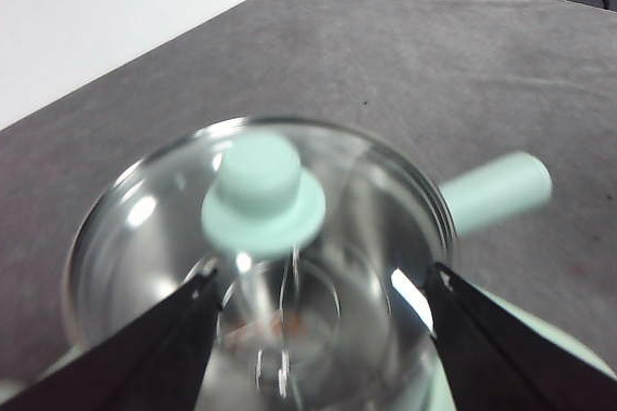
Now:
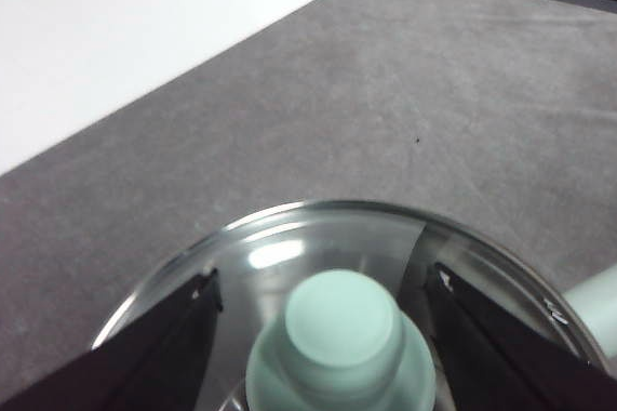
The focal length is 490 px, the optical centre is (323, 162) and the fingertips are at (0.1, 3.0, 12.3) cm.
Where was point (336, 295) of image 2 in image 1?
[258, 153]
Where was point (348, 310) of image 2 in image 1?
[265, 160]
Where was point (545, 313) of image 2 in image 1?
[416, 186]
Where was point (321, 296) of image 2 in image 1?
[248, 154]
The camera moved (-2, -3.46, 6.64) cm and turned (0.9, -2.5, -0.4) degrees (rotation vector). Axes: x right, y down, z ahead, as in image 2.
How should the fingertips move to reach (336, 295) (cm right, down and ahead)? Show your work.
Same point in image 1: (258, 153)
Lens distortion: small
With the camera's turn undone = (258, 153) rotated by (-0.9, 2.5, 0.4) degrees = (280, 160)
Parallax in y = 160 - 295 = -135 px
Pixels from centre = 160 - 162 = -2 px
Depth = (focal length * move down - pixels from centre * move ahead) / parallax = (490 * (-3.46) - (-2) * 6.64) / (-135) = (-1695.4 - (-13.28)) / (-135) = -1682.12 / (-135) = 12.5 cm
Right of the camera = (x - centre x) * depth / focal length = (336 - 323) * 12.5 / 490 = 0.3 cm
Down from the camera = (y - centre y) * depth / focal length = (295 - 162) * 12.5 / 490 = 3.4 cm
Offset = (right, down, depth) - fingertips = (0.3, 3.4, 12.5) - (0.1, 3.0, 12.3) = (0.2, 0.4, 0.2) cm
Between the fingers? yes
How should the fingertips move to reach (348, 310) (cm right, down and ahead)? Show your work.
Same point in image 1: (265, 160)
Lens distortion: small
With the camera's turn undone = (265, 160) rotated by (-0.9, 2.5, 0.4) degrees = (287, 167)
Parallax in y = 167 - 310 = -143 px
Pixels from centre = 167 - 162 = 5 px
Depth = (focal length * move down - pixels from centre * move ahead) / parallax = (490 * (-3.46) - 5 * 6.64) / (-143) = (-1695.4 - 33.2) / (-143) = -1728.6 / (-143) = 12.1 cm
Right of the camera = (x - centre x) * depth / focal length = (348 - 323) * 12.1 / 490 = 0.6 cm
Down from the camera = (y - centre y) * depth / focal length = (310 - 162) * 12.1 / 490 = 3.7 cm
Offset = (right, down, depth) - fingertips = (0.6, 3.7, 12.1) - (0.1, 3.0, 12.3) = (0.5, 0.7, -0.2) cm
Between the fingers? yes
